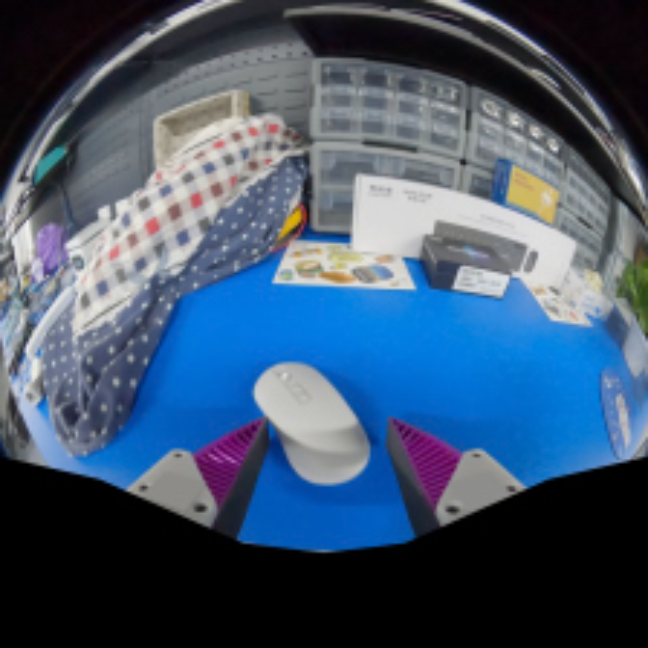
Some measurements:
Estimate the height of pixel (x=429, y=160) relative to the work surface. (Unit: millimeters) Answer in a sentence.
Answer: It's 181 mm up.
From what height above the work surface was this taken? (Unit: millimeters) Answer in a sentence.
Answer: It's 200 mm up.
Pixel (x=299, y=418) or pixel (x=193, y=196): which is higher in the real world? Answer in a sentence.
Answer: It's pixel (x=193, y=196).
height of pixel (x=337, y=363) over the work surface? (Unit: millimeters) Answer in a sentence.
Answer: Its height is 0 mm.
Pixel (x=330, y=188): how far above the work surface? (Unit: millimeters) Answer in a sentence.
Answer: Its height is 102 mm.
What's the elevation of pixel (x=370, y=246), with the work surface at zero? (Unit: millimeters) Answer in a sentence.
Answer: It's 16 mm up.
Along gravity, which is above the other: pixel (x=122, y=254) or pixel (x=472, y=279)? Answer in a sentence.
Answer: Pixel (x=122, y=254) is higher.
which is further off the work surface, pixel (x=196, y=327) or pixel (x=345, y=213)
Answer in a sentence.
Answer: Pixel (x=345, y=213) is higher.
